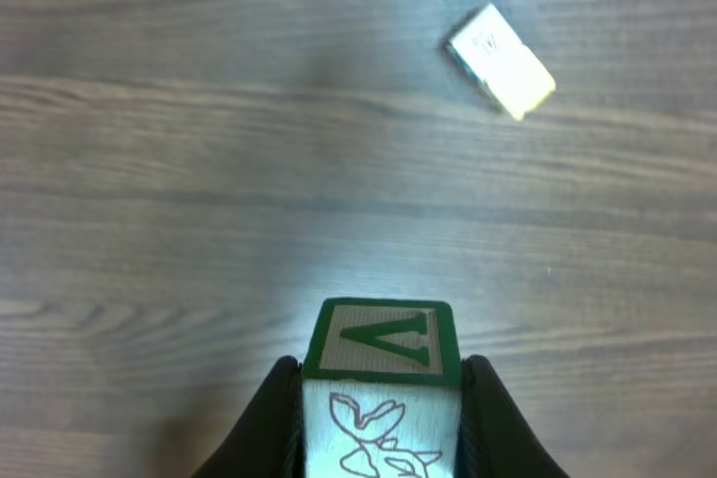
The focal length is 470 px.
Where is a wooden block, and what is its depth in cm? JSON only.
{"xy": [380, 371], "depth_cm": 8.3}
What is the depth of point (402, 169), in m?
0.317
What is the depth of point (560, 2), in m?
0.285
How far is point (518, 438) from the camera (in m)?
0.064
